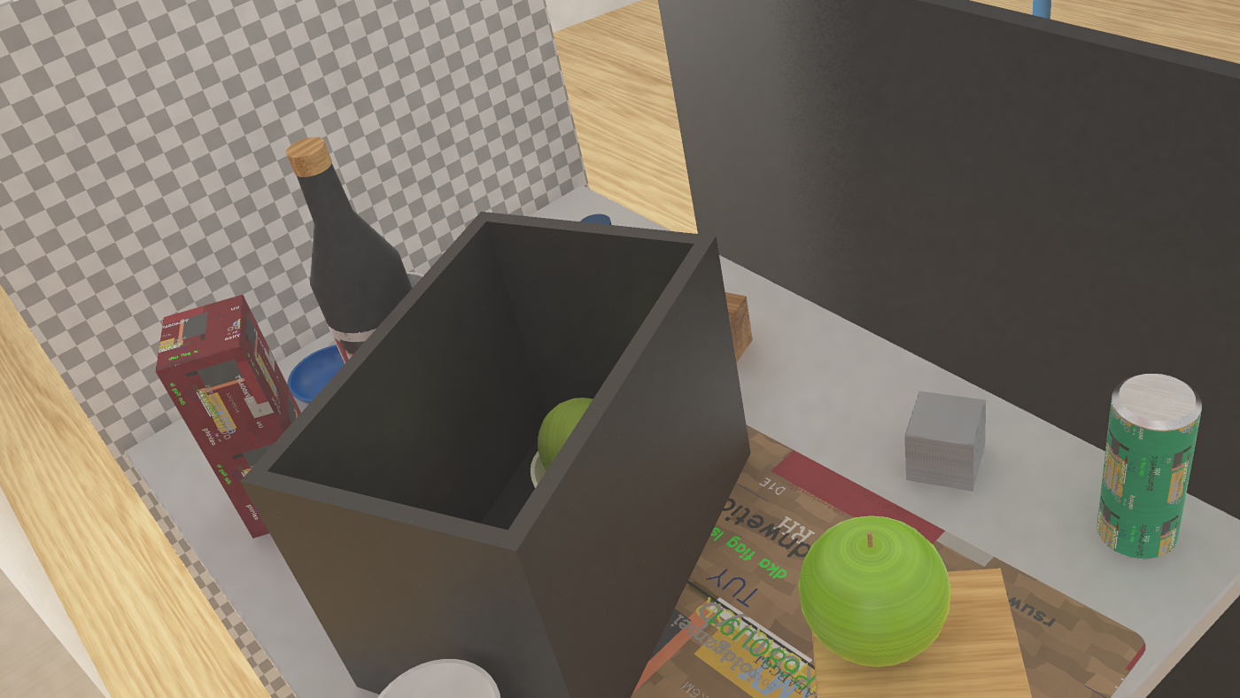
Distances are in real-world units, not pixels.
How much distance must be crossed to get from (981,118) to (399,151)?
1.872 ft

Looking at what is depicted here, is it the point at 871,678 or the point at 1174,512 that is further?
the point at 1174,512

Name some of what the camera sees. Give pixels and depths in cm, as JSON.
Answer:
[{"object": "box", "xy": [226, 391], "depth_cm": 88.5}]

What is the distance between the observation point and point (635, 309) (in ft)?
2.88

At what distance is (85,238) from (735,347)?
23.07 inches

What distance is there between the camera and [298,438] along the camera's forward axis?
0.73 m

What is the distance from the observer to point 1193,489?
3.466 feet

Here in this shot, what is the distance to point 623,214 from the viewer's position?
127.0cm

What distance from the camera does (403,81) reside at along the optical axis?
3.739ft

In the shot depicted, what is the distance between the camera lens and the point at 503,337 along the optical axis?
93.1cm

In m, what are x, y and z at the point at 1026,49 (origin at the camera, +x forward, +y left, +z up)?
(0.945, -0.337, 0.249)

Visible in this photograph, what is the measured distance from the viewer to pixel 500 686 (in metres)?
0.73

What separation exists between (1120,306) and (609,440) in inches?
21.83

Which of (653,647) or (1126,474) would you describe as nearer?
(1126,474)

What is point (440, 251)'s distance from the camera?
1.25m

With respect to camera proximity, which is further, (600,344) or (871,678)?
(600,344)

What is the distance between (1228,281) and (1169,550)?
0.815ft

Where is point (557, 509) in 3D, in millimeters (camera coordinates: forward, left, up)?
(652, 36, -92)
